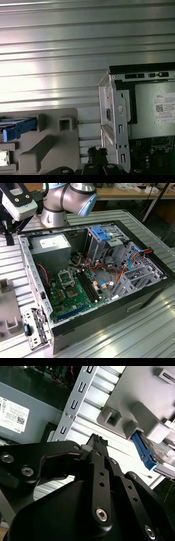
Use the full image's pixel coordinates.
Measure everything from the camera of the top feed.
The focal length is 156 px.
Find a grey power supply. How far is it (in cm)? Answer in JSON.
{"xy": [145, 123], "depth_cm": 21.7}
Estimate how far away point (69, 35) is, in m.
0.38
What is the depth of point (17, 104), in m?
0.37
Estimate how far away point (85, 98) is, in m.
0.38
